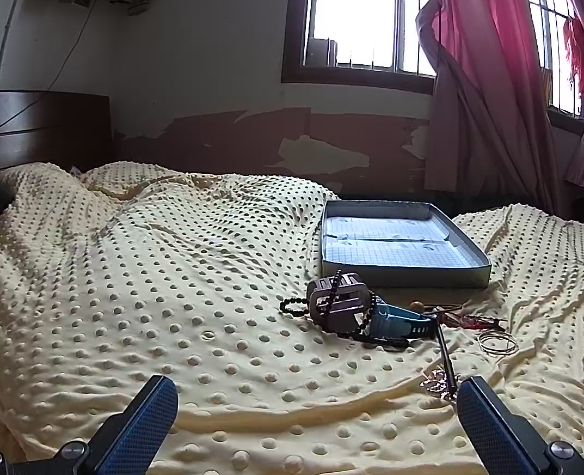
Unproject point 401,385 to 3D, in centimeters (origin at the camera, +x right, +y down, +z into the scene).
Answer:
(8.1, 10.9, 22.1)

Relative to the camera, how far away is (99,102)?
1.33m

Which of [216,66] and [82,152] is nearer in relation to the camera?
[82,152]

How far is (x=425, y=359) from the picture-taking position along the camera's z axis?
26.9cm

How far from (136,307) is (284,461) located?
0.20m

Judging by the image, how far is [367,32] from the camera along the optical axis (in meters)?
1.35

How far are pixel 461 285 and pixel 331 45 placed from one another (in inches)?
51.71

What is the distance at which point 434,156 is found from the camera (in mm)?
1266

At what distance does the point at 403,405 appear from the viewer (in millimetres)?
208

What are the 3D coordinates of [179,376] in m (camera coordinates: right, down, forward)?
(-0.085, 0.100, 0.223)

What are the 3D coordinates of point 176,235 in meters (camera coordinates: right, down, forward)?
(-0.181, -0.006, 0.506)

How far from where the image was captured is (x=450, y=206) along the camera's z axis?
3.985 feet

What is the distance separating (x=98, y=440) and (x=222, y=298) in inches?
10.28

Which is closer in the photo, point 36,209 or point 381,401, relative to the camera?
point 381,401

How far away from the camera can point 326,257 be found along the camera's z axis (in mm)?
525

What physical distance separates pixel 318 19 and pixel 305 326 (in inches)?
60.66

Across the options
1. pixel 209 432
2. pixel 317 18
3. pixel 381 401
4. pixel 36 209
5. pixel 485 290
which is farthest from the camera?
pixel 317 18

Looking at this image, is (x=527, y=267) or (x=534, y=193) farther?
(x=534, y=193)

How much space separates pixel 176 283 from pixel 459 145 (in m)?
1.26

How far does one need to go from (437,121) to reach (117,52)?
5.225 ft

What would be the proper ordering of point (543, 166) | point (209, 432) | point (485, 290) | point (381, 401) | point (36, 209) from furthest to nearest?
point (543, 166) > point (36, 209) > point (485, 290) > point (381, 401) > point (209, 432)

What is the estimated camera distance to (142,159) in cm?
152.9

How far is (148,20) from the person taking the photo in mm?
1341
